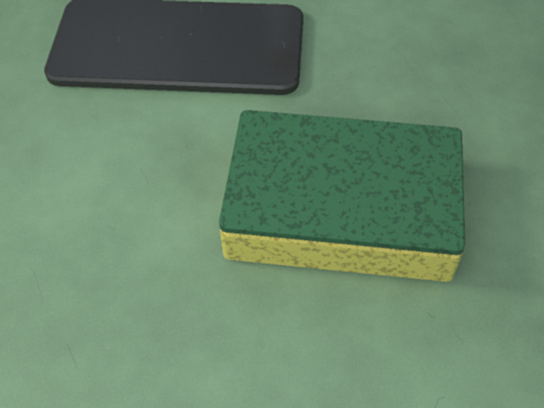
**width of the sponge in centimetres?**
7.9 centimetres

**In this picture, how far from the camera is the phone in centimetres?**
44.8 centimetres

**How far off is the sponge from whoever took this picture in centimetres?**
35.3 centimetres

**Determine the length of the sponge. (Unit: centimetres)**
11.4 centimetres

